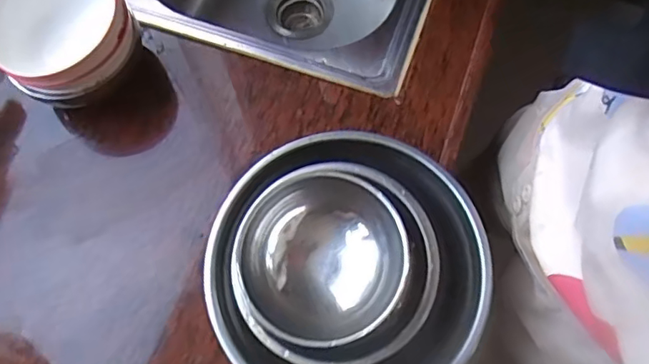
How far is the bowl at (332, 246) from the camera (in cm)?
39.7
